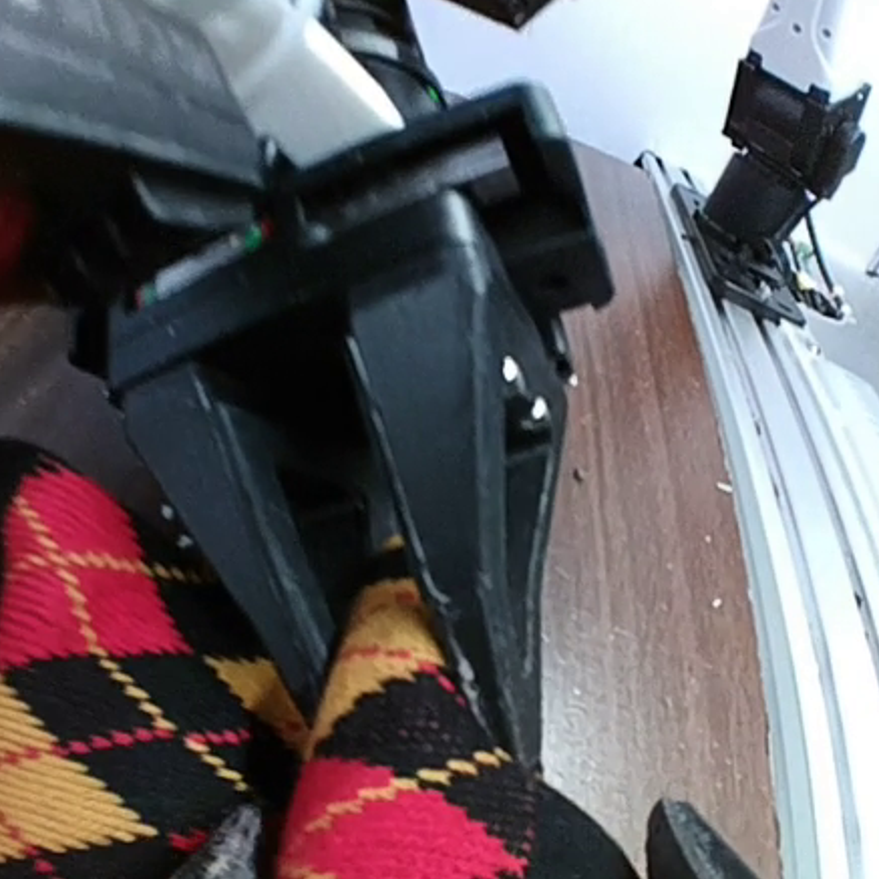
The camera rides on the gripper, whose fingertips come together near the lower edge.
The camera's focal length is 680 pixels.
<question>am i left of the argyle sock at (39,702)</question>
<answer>No</answer>
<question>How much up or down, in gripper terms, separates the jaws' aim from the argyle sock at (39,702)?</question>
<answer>Up: 0.02 m</answer>
